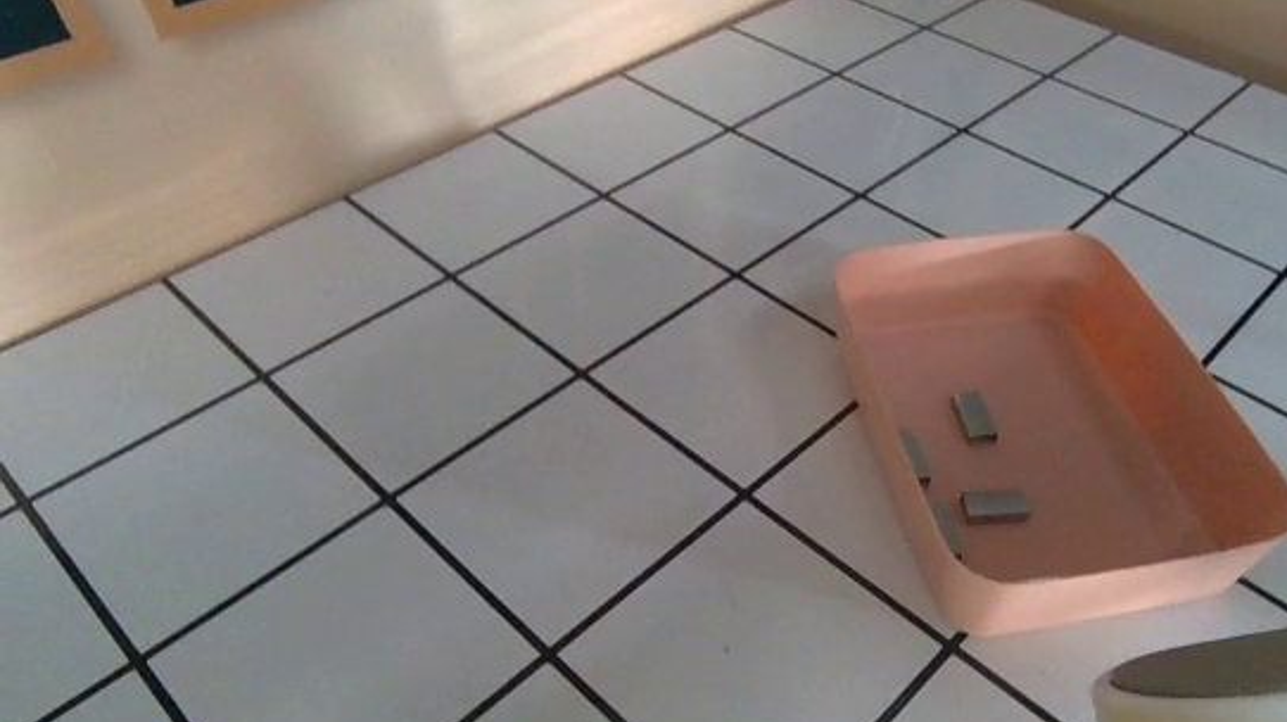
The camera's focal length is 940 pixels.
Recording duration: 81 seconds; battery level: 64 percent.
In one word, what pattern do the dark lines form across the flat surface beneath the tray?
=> Grid
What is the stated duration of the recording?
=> The stated duration of the recording is 81 seconds.
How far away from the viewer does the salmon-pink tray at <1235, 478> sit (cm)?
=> 35.0
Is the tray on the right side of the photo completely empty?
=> No, the tray holds several small rectangular objects.
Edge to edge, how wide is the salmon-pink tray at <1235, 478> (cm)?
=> 13.4
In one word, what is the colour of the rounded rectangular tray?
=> Pink
